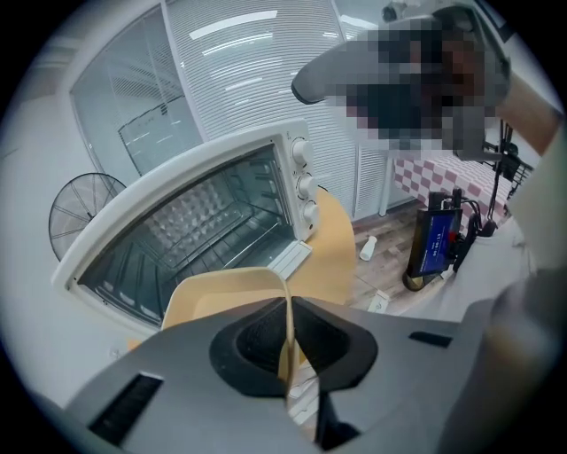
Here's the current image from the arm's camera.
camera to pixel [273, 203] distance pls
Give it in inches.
Roughly 11.1 inches.
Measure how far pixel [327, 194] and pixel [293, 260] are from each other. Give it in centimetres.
Roughly 35.1 centimetres.
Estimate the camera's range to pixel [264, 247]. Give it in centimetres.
Roughly 34.0 centimetres.
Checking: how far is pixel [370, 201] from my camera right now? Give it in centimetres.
Roughly 133.9 centimetres.
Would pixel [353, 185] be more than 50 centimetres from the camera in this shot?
Yes.
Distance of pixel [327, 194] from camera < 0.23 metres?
No.
